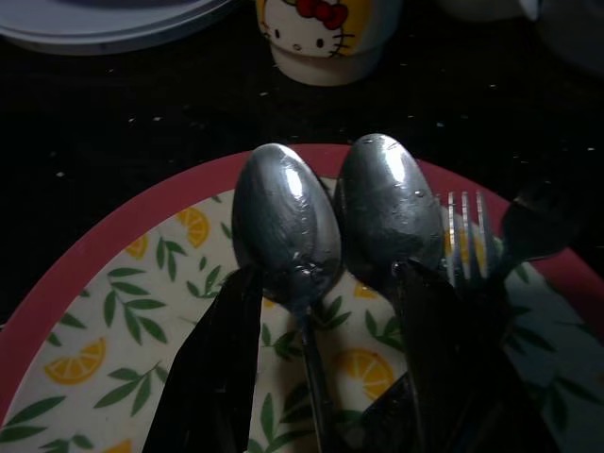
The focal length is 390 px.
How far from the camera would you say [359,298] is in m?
0.140

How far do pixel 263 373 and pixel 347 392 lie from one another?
0.028 m

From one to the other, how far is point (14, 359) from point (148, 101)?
159 millimetres

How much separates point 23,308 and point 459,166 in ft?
0.639

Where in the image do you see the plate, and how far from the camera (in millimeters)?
(85, 284), 140 millimeters

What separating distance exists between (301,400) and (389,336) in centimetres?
3.6

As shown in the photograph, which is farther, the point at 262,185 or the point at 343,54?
the point at 343,54

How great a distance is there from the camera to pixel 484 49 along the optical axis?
254 millimetres

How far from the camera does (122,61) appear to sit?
0.847ft

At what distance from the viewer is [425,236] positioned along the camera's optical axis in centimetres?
13.8

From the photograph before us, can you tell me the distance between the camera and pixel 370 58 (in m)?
0.223

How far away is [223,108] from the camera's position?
0.226m

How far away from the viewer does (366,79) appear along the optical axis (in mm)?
237

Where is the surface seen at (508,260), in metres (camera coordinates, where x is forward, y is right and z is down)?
(0.139, 0.074, 0.015)

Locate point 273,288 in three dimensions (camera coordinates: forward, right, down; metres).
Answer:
(0.133, -0.011, 0.024)

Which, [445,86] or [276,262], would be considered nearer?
[276,262]

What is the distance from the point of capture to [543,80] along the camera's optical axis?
234mm

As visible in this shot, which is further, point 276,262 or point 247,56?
point 247,56
